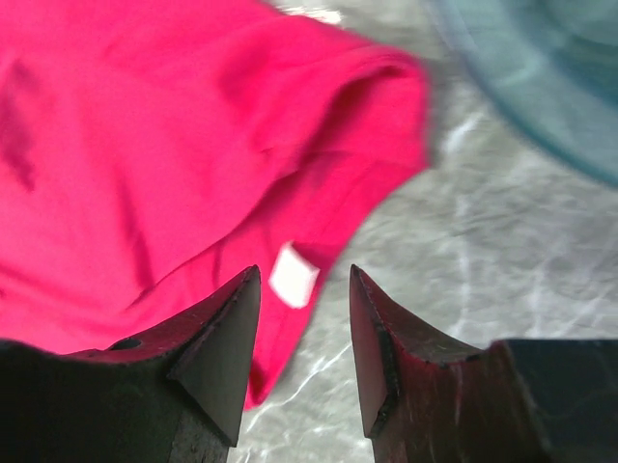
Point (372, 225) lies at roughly 19.7 centimeters from the camera.
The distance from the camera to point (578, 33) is 14.1 centimeters.
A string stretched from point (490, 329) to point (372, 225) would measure 8.2 centimeters.
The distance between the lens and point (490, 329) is 19.7 centimeters.
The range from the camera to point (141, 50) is 19.0 centimeters.
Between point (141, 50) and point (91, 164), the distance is 8.0 centimeters.
